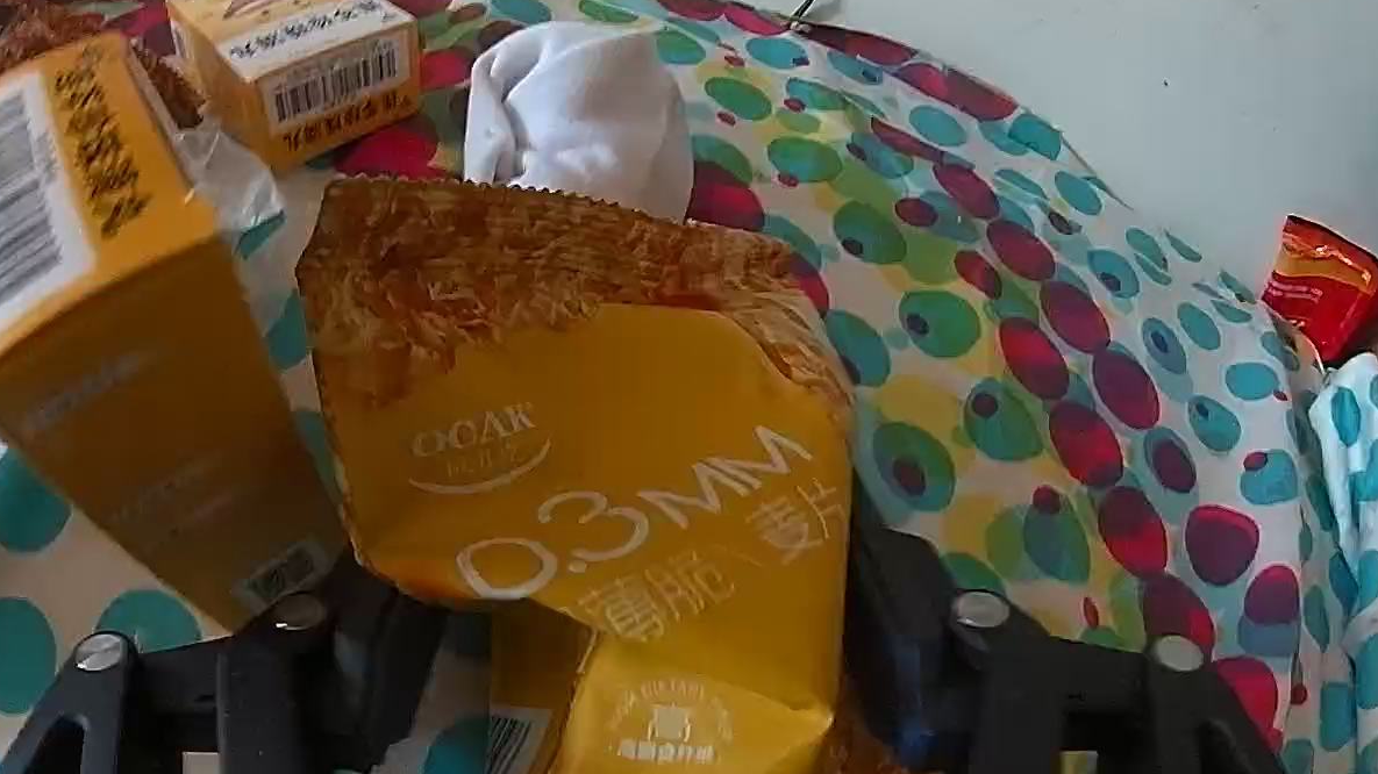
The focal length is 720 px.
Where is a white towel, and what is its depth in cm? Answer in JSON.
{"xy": [572, 106], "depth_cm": 15.0}
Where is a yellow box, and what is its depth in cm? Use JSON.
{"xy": [294, 54], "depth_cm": 16.0}
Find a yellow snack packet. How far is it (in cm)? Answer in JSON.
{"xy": [585, 410], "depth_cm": 9.0}
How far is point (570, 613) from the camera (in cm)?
7.2
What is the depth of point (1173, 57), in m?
0.216
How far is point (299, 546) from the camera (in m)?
0.098
